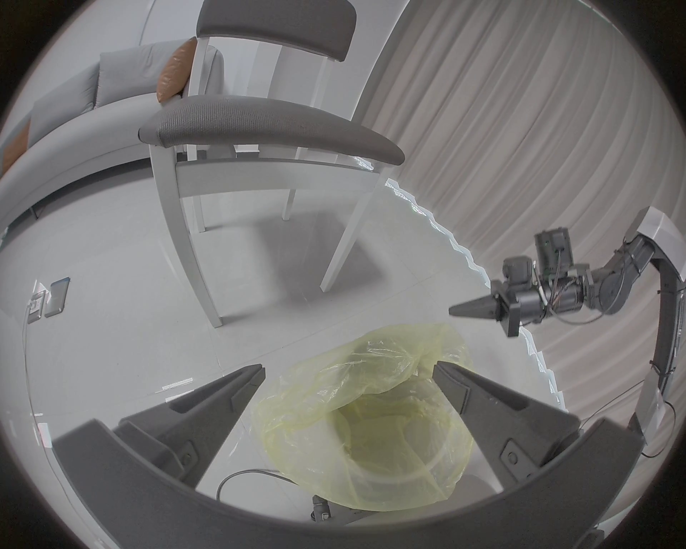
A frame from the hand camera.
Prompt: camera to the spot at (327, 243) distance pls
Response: About 745 mm

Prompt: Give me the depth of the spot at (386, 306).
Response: About 647 mm

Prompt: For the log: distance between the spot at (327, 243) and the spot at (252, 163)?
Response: About 563 mm

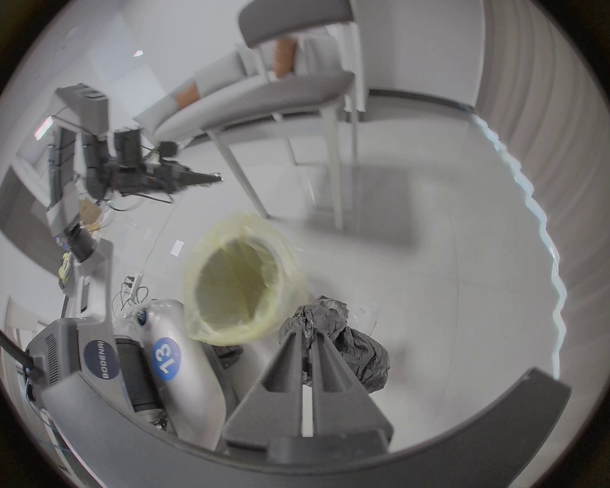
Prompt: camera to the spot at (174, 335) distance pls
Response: About 284 mm

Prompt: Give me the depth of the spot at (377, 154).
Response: About 765 mm

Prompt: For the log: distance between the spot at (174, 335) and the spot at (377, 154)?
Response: About 1076 mm

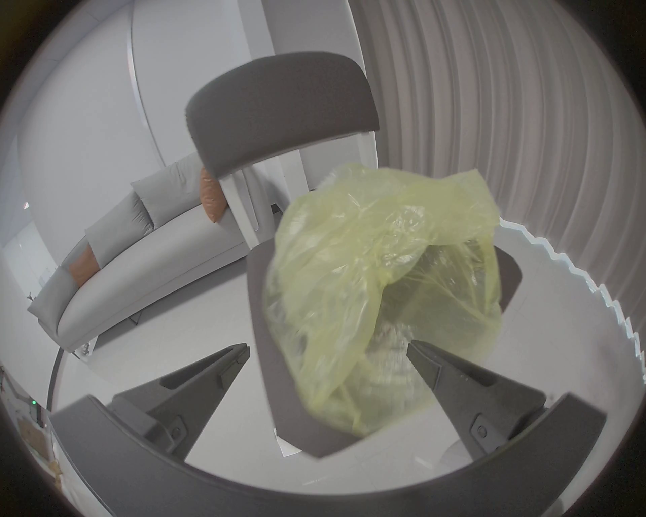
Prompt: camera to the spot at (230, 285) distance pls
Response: About 965 mm

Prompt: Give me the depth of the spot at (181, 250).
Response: About 743 mm

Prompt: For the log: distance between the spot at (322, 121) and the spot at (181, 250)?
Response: About 885 mm

